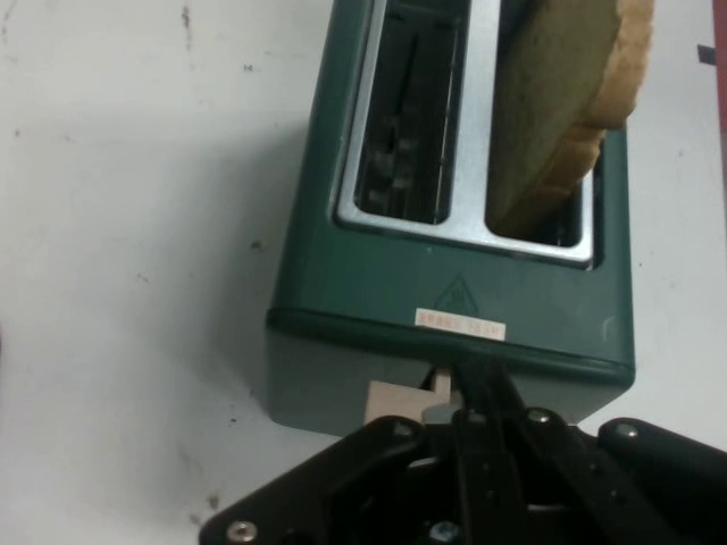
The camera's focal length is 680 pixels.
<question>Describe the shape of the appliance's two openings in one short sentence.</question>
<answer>They are long, narrow rectangles with rounded corners.</answer>
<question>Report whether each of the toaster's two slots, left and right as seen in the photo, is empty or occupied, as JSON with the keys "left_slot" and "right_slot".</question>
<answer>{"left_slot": "empty", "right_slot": "occupied"}</answer>
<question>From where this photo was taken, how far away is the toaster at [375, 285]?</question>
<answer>Roughly 23.0cm.</answer>
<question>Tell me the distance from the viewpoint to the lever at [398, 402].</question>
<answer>Roughly 22.9cm.</answer>
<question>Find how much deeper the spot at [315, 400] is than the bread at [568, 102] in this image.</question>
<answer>Roughly 5.3cm.</answer>
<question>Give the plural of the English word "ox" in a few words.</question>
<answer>The plural is "oxen".</answer>
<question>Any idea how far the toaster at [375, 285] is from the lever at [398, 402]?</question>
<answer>Roughly 4.0cm.</answer>
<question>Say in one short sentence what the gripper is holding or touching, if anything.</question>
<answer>The gripper is at the toaster's lever and appears to be touching it.</answer>
